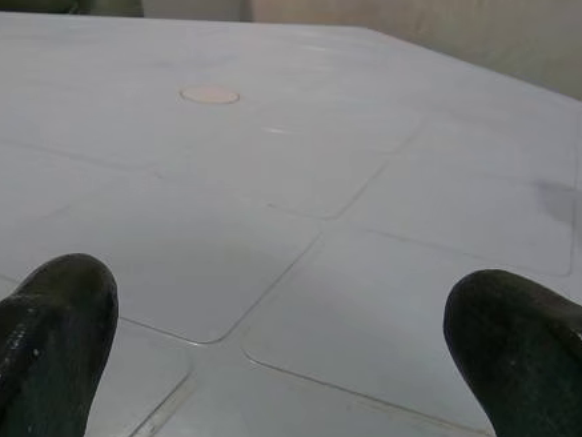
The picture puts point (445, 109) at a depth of 47 cm.
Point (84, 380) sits 8 cm from the camera.
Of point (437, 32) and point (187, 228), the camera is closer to point (187, 228).
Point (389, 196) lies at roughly 30 cm from the camera.
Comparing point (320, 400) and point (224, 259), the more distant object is point (224, 259).
